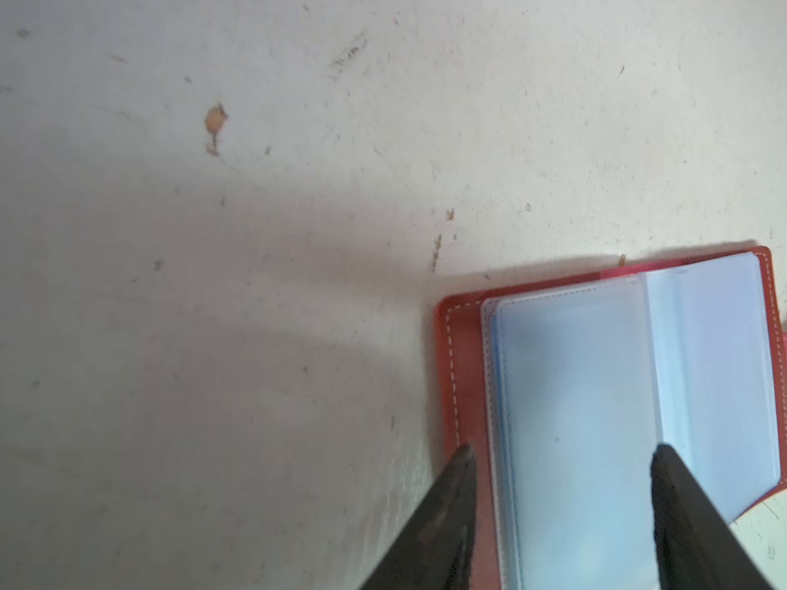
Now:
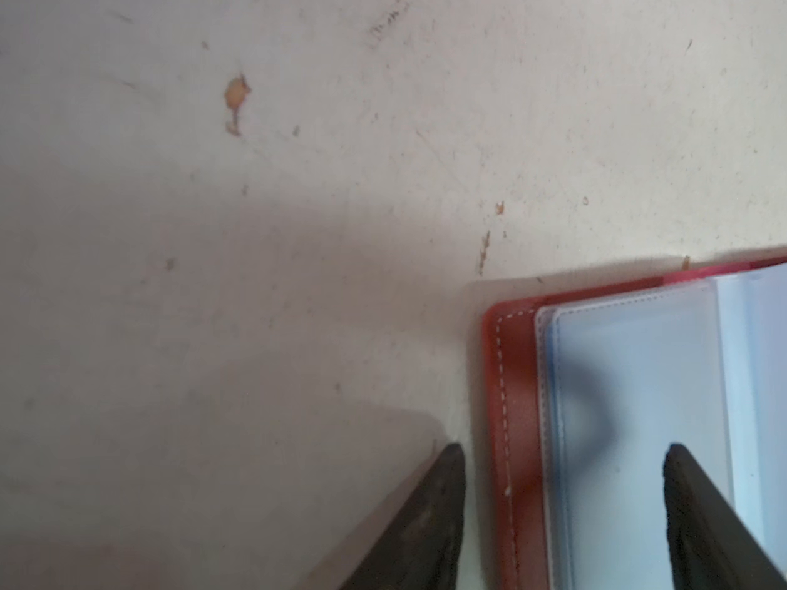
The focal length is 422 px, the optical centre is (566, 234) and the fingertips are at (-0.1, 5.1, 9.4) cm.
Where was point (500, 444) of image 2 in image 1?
[450, 418]
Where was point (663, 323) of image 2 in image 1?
[598, 313]
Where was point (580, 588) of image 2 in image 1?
[524, 542]
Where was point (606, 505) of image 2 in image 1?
[547, 468]
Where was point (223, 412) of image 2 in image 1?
[205, 391]
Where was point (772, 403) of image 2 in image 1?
[701, 384]
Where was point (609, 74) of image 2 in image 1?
[548, 97]
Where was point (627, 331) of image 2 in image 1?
[565, 320]
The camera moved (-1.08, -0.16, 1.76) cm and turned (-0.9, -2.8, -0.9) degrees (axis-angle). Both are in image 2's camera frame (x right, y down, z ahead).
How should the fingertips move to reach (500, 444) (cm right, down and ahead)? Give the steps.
In image 1: (450, 418)
Lens distortion: small
With the camera's turn undone = (450, 418) rotated by (0.9, 2.8, 0.9) degrees = (470, 406)
Shift in y = 406 - 444 = -38 px
Pixels from centre = 406 - 234 = 172 px
Depth = (focal length * move down - pixels from centre * move ahead) / shift = (422 * (-0.16) - 172 * 1.76) / (-38) = (-67.52 - 302.72) / (-38) = -370.24 / (-38) = 9.7 cm
Right of the camera ≈ -1.5 cm
Down from the camera ≈ 4.6 cm
Offset = (right, down, depth) - fingertips = (-1.5, 4.6, 9.7) - (-0.1, 5.1, 9.4) = (-1.4, -0.5, 0.3) cm
If I closed now, would that point be between the fingertips? maybe
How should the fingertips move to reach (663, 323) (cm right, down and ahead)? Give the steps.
In image 1: (598, 313)
Lens distortion: small
With the camera's turn undone = (598, 313) rotated by (0.9, 2.8, 0.9) degrees = (618, 307)
Shift in x = 618 - 663 = -45 px
Pixels from centre = 618 - 566 = 52 px
Depth = (focal length * move right - pixels from centre * move ahead) / shift = (422 * (-1.08) - 52 * 1.76) / (-45) = (-455.76 - 91.52) / (-45) = -547.28 / (-45) = 12.2 cm
Right of the camera ≈ 2.8 cm
Down from the camera ≈ 2.4 cm
Offset = (right, down, depth) - fingertips = (2.8, 2.4, 12.2) - (-0.1, 5.1, 9.4) = (2.9, -2.7, 2.8) cm
If I closed now, would that point be between the fingertips? no
